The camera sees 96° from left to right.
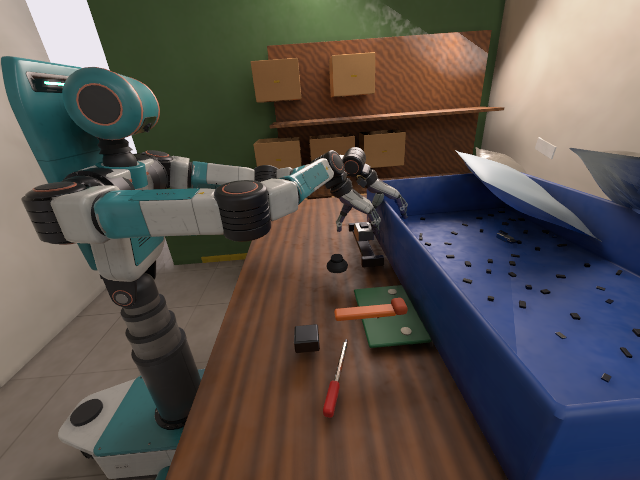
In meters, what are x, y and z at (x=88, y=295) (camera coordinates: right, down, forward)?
(-1.678, 0.402, 2.099)

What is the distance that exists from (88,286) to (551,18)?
10.935ft

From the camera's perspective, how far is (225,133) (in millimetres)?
2107

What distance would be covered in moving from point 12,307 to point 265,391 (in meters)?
1.887

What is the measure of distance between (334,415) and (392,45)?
83.83 inches

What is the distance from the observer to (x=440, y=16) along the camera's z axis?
187.8cm

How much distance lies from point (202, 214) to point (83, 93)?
330 mm

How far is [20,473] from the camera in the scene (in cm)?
111.5

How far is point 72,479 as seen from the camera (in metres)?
1.084

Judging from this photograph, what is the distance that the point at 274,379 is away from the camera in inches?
21.71

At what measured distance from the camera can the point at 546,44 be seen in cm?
158.4

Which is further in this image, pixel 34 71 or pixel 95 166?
pixel 95 166

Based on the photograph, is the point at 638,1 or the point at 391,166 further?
the point at 391,166

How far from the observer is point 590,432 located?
11.92 inches

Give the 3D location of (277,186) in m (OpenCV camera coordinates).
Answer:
(-0.084, -0.106, 0.573)

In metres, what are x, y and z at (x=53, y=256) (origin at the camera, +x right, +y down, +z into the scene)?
(-1.698, 0.105, 1.845)

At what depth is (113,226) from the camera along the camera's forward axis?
523mm

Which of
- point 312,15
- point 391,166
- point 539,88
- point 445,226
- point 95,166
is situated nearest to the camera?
point 95,166

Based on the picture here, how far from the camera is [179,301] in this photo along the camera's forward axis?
2055 millimetres

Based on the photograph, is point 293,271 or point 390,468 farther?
point 293,271

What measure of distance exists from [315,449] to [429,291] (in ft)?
1.155

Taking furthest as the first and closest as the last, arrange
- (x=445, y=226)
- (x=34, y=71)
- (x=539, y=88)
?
(x=539, y=88) → (x=445, y=226) → (x=34, y=71)

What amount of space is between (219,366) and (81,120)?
556 mm
